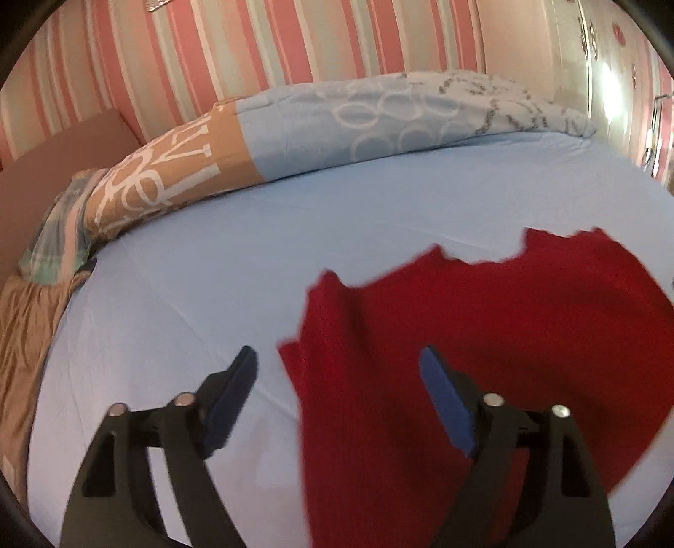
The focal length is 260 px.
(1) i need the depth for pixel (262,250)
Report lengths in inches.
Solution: About 13.6 in
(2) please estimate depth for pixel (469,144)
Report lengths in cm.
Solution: About 50.1 cm
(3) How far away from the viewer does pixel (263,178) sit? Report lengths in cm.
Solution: About 49.9 cm
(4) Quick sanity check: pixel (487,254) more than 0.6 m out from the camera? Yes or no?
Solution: No
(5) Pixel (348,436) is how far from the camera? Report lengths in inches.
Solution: About 5.3 in
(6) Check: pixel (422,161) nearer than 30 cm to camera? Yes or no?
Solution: No
